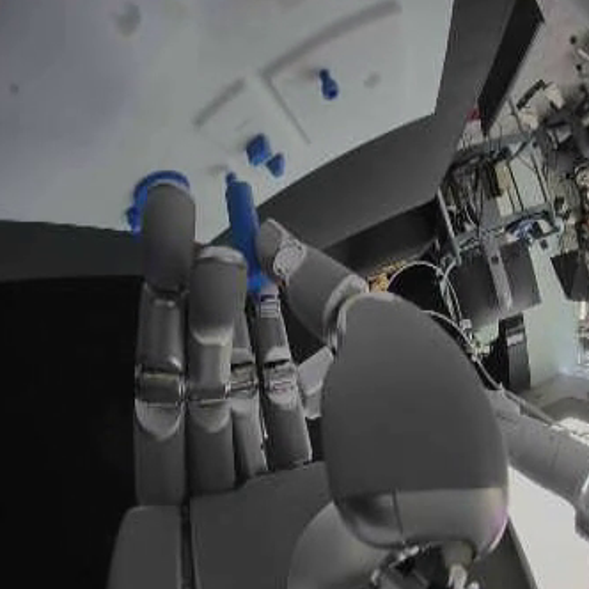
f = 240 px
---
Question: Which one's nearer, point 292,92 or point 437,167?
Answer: The nearer one is point 292,92.

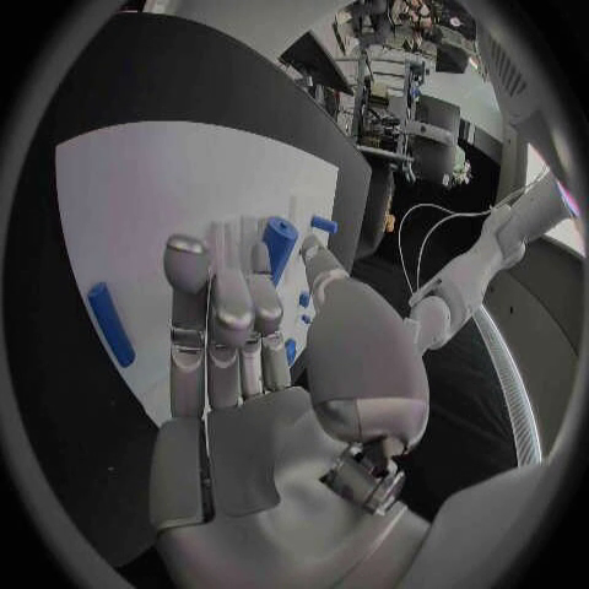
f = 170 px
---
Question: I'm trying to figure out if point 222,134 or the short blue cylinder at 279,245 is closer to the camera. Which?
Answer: Closer: point 222,134

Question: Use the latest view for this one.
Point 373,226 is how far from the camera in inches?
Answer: About 53.9 inches from the camera.

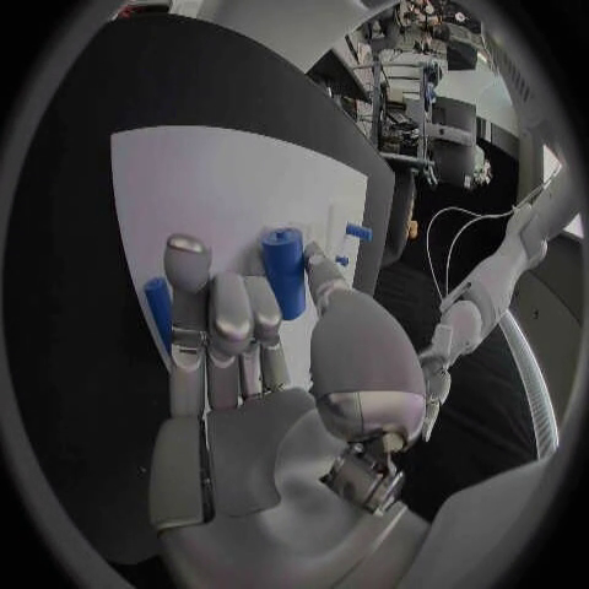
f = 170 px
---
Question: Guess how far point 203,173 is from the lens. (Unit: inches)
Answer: Close to 3.6 inches.

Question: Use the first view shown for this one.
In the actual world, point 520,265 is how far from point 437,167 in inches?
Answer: Around 42.3 inches, point to point.

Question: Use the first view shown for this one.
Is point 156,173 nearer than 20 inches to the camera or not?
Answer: yes

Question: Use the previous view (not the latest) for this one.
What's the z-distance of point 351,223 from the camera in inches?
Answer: I'd say 20.4 inches.

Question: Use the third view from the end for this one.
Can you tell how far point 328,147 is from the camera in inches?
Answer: Maybe 11.5 inches.

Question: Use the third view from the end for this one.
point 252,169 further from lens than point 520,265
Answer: no

